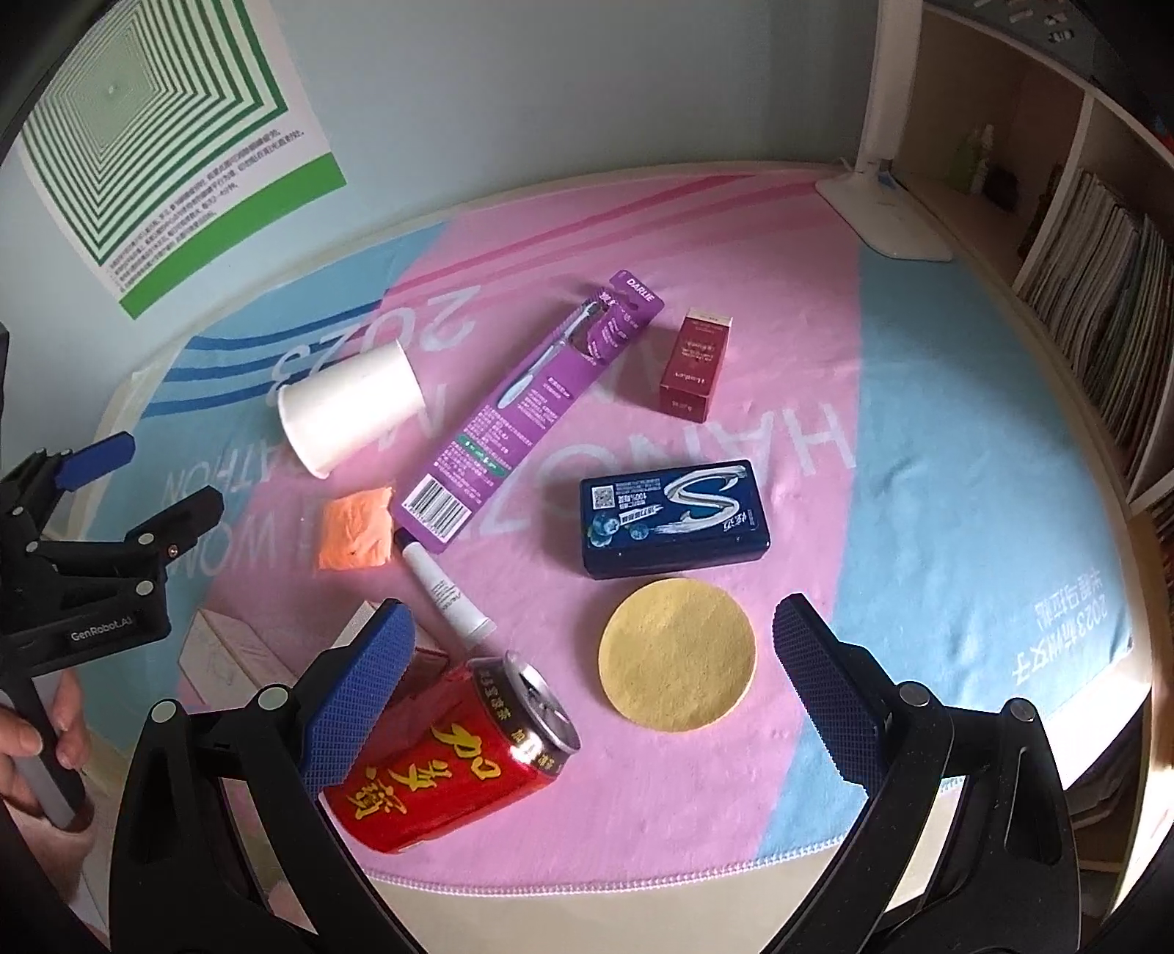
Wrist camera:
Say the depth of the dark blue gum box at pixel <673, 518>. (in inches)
8 inches, roughly.

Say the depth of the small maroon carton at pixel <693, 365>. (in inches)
10 inches, roughly.

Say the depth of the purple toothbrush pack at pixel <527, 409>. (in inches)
11 inches, roughly.

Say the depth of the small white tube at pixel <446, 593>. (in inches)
9 inches, roughly.

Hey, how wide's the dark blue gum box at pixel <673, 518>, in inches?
I'd estimate 2 inches.

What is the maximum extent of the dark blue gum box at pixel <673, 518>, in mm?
Somewhere around 91 millimeters.

